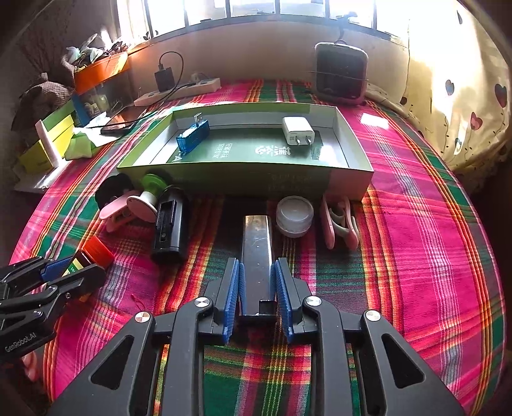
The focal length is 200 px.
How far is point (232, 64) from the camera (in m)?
0.456
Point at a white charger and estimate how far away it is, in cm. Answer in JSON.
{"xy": [297, 130], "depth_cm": 20.7}
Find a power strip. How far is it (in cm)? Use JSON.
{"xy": [208, 85], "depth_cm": 40.9}
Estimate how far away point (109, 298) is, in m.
0.115
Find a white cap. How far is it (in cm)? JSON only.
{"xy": [294, 214], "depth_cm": 13.6}
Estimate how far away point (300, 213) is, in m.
0.136
